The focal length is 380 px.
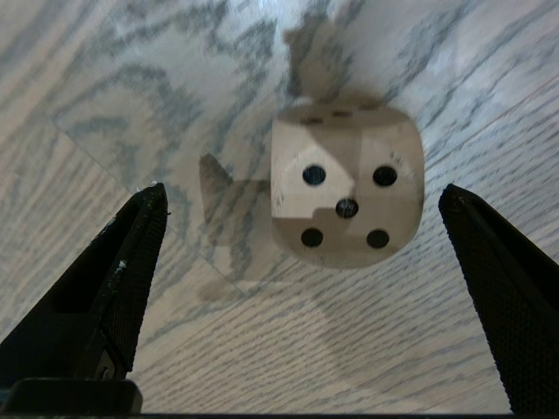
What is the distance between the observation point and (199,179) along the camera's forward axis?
0.18 m

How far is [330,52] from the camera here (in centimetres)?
15.0

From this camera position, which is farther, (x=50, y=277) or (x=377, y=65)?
(x=50, y=277)

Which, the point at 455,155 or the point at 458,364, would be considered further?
the point at 458,364

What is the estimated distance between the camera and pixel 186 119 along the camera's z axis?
0.541 ft

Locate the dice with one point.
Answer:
(347, 185)

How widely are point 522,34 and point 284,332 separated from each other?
180 millimetres

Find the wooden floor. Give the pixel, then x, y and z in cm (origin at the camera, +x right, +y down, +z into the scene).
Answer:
[16,116], at (-11.8, -4.2, 16.7)

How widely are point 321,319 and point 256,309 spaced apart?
37 mm

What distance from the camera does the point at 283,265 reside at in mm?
197

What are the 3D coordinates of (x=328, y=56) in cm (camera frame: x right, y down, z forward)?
(1.9, -6.1, 15.1)

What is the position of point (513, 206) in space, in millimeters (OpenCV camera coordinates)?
(108, -2, 176)

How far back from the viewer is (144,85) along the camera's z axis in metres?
0.16

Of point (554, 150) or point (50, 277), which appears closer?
point (554, 150)

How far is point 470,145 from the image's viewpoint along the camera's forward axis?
0.17 m

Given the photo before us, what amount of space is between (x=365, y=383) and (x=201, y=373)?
103 millimetres

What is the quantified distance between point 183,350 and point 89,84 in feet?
0.51

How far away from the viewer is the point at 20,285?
0.21 metres

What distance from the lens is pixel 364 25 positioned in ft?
0.48
